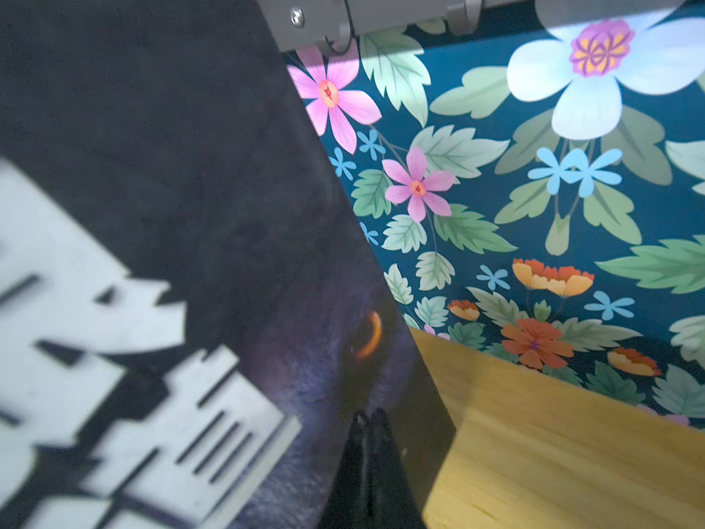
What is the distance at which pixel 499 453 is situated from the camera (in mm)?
158

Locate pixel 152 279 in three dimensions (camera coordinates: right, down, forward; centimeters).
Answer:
(-4.1, 0.3, 6.4)

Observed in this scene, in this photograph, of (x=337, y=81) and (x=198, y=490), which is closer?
(x=198, y=490)

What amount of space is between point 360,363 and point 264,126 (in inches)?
3.08

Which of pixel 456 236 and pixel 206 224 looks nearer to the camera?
pixel 206 224

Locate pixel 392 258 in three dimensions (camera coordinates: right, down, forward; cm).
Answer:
(5.2, -0.7, 36.5)

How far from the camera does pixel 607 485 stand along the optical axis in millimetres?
137

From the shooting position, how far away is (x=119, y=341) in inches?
2.49

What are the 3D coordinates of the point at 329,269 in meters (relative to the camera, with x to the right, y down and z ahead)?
(-0.007, 0.001, 0.092)

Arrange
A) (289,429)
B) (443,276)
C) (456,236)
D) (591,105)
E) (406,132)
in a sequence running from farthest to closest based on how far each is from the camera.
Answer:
(443,276) > (456,236) > (406,132) > (591,105) > (289,429)

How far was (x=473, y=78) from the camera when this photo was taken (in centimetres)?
19.0

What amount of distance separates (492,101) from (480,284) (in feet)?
0.58

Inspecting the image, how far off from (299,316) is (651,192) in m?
0.23

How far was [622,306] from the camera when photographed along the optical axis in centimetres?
23.7

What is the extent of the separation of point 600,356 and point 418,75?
299mm

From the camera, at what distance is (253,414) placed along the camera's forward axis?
0.277 feet

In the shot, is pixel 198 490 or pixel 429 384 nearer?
pixel 198 490

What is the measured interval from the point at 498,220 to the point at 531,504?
0.18 meters

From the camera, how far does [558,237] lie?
23.0 centimetres

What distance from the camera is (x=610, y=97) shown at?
15.8 centimetres

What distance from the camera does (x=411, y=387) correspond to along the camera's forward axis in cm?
13.2

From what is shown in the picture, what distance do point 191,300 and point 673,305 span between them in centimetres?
31.6

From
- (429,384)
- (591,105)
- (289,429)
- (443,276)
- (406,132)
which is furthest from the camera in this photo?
(443,276)
